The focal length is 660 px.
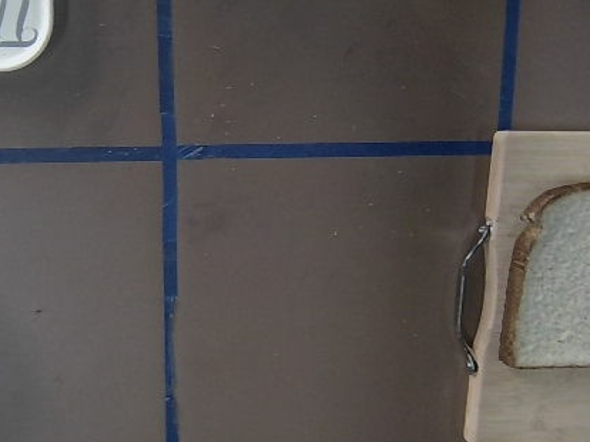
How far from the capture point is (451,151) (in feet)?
1.57

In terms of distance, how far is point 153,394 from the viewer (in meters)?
0.47

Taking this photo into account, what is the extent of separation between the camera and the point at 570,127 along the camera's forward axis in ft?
1.61

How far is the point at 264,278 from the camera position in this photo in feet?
1.55

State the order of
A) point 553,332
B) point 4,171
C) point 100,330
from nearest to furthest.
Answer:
point 4,171 → point 100,330 → point 553,332

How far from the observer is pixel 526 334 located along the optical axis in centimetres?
48.4

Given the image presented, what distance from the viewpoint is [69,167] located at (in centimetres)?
43.7

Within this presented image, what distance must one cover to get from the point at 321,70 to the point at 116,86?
13.7 cm

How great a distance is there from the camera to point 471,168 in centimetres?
48.5

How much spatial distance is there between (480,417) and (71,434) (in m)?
0.30

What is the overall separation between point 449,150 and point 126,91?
0.744 ft

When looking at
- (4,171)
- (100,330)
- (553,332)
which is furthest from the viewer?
(553,332)

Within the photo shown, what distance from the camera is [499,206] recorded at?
1.570 ft

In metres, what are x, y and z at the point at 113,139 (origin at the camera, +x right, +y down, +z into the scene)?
(-0.122, -0.055, 0.439)

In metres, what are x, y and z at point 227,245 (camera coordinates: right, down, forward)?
(-0.048, 0.018, 0.464)

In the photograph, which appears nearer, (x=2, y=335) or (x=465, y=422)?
(x=2, y=335)

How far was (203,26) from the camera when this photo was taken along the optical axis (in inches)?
17.22

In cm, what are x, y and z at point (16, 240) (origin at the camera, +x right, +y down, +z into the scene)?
(-19.0, 1.3, 43.9)

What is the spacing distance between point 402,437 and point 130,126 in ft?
1.01

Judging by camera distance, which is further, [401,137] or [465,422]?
[465,422]

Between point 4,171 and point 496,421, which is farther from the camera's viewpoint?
point 496,421

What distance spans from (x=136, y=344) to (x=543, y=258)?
29.3cm

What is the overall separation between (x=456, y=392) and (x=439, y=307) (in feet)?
0.23
